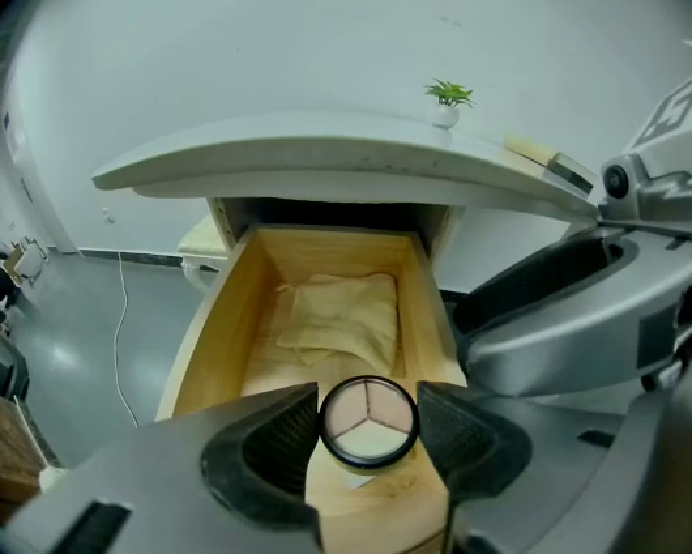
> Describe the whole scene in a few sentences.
A gripper holds a round, black-rimmed compact with three pale sections above an open wooden drawer with a cream cloth inside. Above the drawer is a white tabletop with a small green plant in a white pot and a few other items near the right end. A plain pale wall and a grey floor with a white cable are in the background.
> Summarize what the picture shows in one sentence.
A robotic gripper holds a round makeup compact over an open wooden drawer under a white tabletop.
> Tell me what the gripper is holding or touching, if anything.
The gripper is holding a round, black-rimmed compact with three pale sections.
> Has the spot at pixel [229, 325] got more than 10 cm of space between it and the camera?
yep
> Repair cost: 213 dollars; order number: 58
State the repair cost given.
The repair cost is 213 dollars.
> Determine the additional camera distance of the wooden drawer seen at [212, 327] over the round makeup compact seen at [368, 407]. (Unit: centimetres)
8 cm
